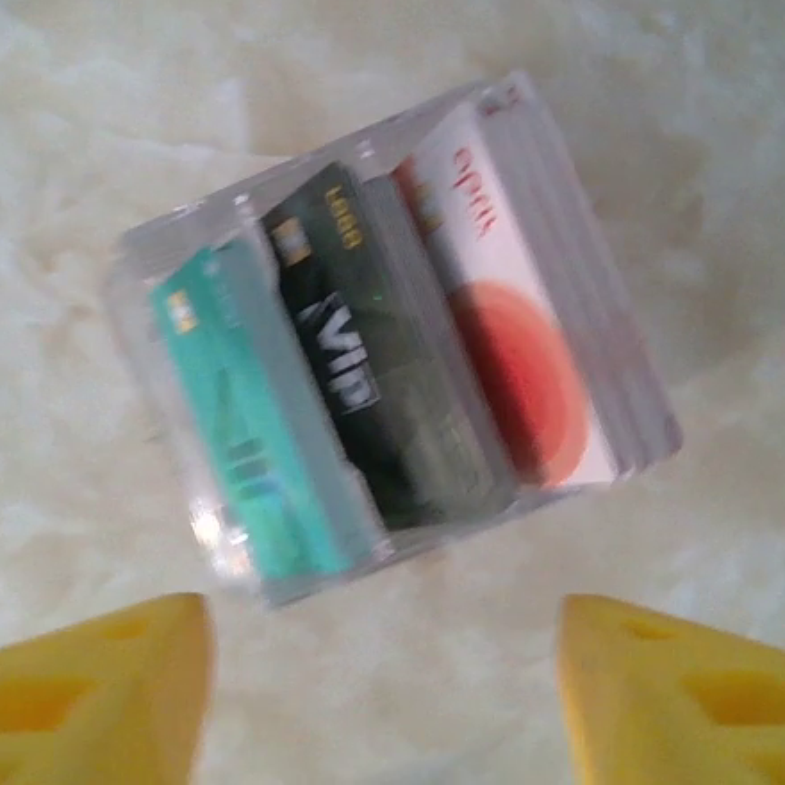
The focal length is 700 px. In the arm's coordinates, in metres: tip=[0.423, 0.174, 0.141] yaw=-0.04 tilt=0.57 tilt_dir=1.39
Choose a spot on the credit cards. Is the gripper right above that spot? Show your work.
Credit cards: pixel (382, 375)
Going straight down, the gripper lands at: (354, 544)
Error right in the picture ~ 0.006 m
Error up in the picture ~ 0.041 m
Picture right, in the arm's axes = (cos(yaw), sin(yaw)) = (cos(-0.04), sin(-0.04)) = (0.999, -0.040)
Picture up, in the arm's axes = (-sin(yaw), cos(yaw)) = (0.040, 0.999)
Move = error right * picture right + error up * picture up = 0.006 * (0.999, -0.040) + 0.041 * (0.040, 0.999) = (0.008, 0.041) m
Goal = tip + move = (0.423, 0.174) + (0.008, 0.041) = (0.431, 0.215) m
Length of the move = sqrt(0.008**2 + 0.041**2) = 0.042 m
Lined up (within 0.02 m)? 0.042 >= 0.02, so no
